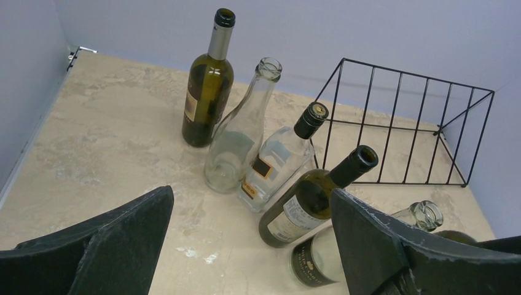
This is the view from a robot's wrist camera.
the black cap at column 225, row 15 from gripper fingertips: 301 millimetres
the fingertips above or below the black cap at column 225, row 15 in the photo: below
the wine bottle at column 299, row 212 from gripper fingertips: 248 millimetres
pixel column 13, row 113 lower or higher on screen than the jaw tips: higher
